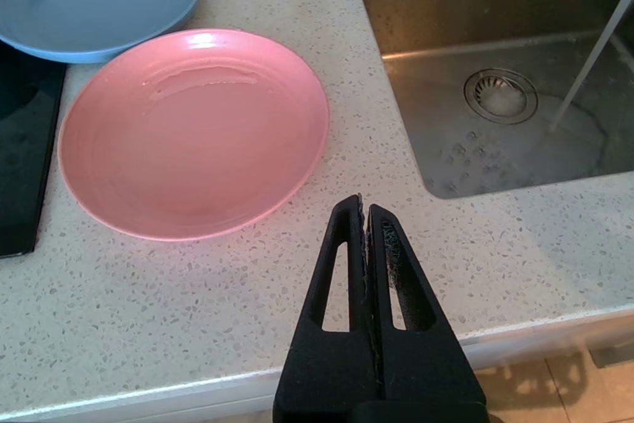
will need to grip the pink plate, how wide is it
Approx. 20.3 centimeters
